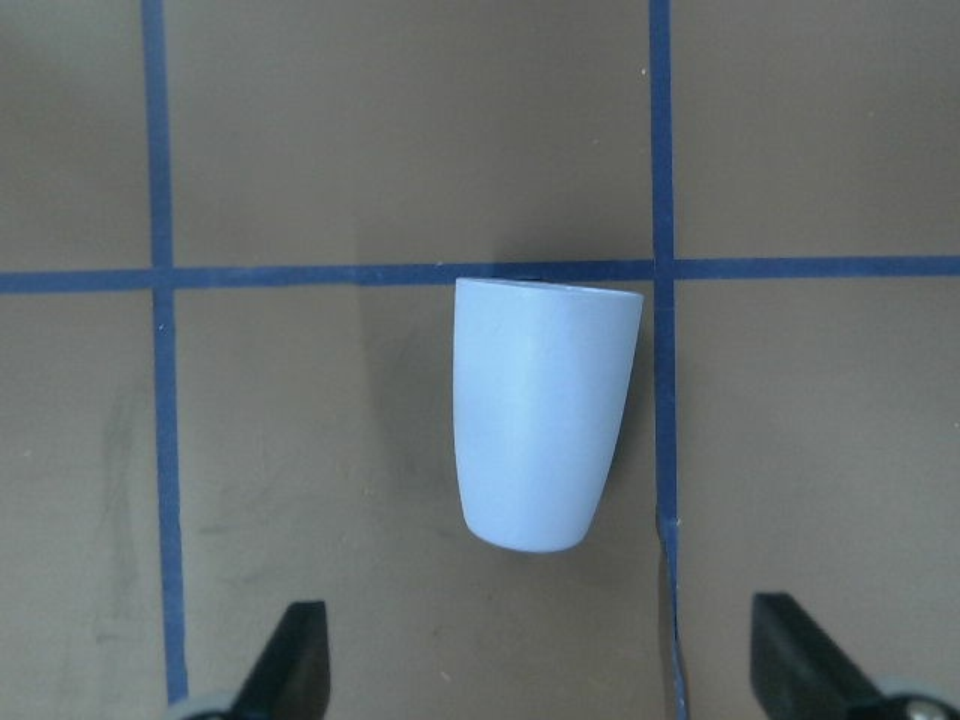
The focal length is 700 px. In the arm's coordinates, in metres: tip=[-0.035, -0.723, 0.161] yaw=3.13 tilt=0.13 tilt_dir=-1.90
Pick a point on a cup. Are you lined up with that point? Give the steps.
Cup: pixel (545, 351)
Where the gripper would land: (504, 510)
Offset right in the picture: about 0.015 m
Offset up in the picture: about 0.063 m
Picture right, in the arm's axes = (cos(yaw), sin(yaw)) = (cos(3.13), sin(3.13)) = (-1.000, 0.012)
Picture up, in the arm's axes = (-sin(yaw), cos(yaw)) = (-0.012, -1.000)
Move = offset right * picture right + offset up * picture up = 0.015 * (-1.000, 0.012) + 0.063 * (-0.012, -1.000) = (-0.016, -0.063) m
Goal = tip + move = (-0.035, -0.723) + (-0.016, -0.063) = (-0.051, -0.786) m
Length of the move = sqrt((-0.016)^2 + (-0.063)^2) = 0.065 m
Lined up (within 0.02 m)? 0.065 >= 0.02, so no
